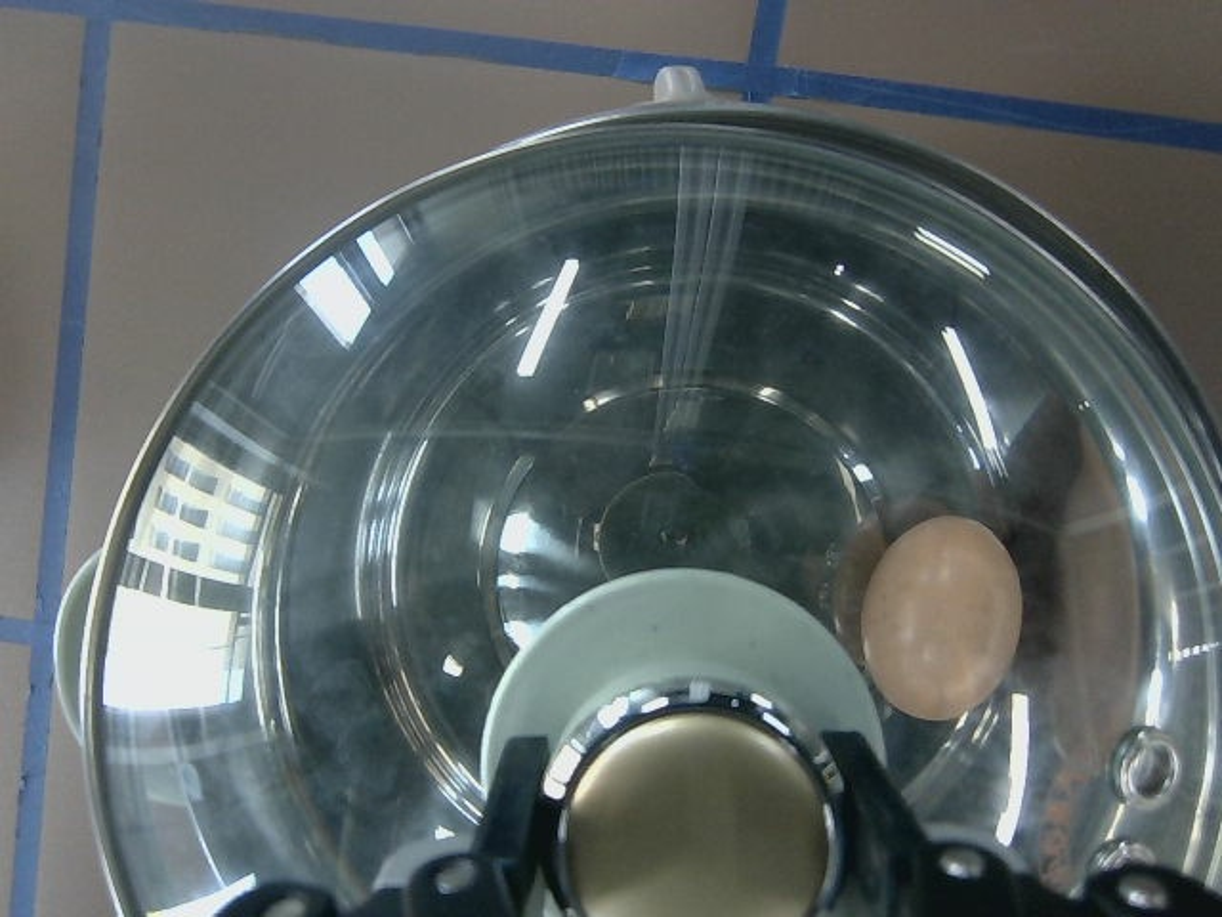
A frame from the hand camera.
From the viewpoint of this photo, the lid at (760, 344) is 0.256 m away.
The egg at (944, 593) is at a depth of 0.244 m.
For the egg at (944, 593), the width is 0.042 m.
